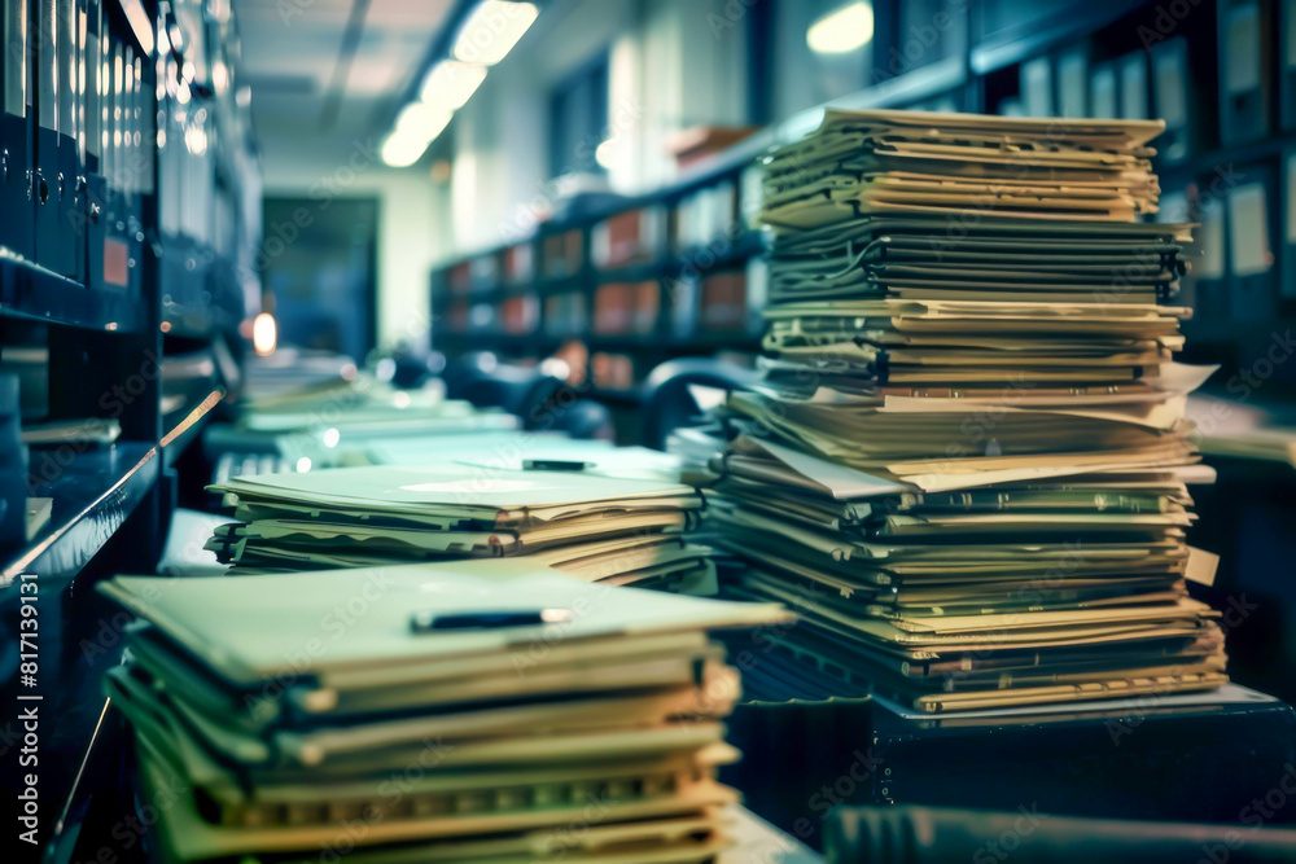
the black pen @ (487,619) aperture needed (cm): 1.1
distance camera to the stack of documents @ (976,412) (cm): 126.6
lens-to-black pen @ (487,619) distance (cm): 97.2
